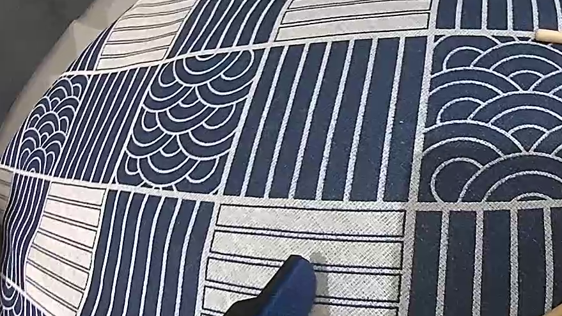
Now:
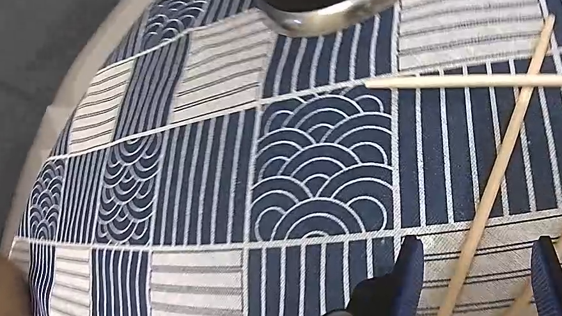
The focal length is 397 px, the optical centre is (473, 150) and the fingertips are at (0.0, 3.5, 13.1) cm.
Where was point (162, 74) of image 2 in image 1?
out of view
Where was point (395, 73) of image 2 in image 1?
out of view
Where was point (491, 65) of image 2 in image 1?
out of view
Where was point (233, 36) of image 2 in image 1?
out of view
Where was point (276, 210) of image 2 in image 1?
[467, 162]
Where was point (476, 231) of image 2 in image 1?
out of view
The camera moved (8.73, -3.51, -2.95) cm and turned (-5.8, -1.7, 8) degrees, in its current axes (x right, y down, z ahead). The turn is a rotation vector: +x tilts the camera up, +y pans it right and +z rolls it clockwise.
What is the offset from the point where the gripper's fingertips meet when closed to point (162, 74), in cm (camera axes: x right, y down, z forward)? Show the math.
Same point in image 1: out of view, so can't triangulate
Depth by eye: about 19.9 cm
Right of the camera: about -20.7 cm
Down from the camera: about -5.1 cm
Offset = (right, down, depth) - fingertips = (-20.7, -5.1, 19.9) - (0.0, 3.5, 13.1) = (-20.7, -8.6, 6.8) cm
Would the fingertips close on that exact spot? no
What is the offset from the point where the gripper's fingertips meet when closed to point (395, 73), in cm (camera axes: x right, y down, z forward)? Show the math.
Same point in image 1: out of view, so can't triangulate
Depth by eye: about 17.5 cm
Right of the camera = (x - centre x) * depth / focal length = (395 - 473) * 17.5 / 397 = -3.4 cm
Down from the camera = (y - centre y) * depth / focal length = (73 - 150) * 17.5 / 397 = -3.4 cm
Offset = (right, down, depth) - fingertips = (-3.4, -3.4, 17.5) - (0.0, 3.5, 13.1) = (-3.4, -6.9, 4.4) cm
Would the fingertips close on that exact spot? no
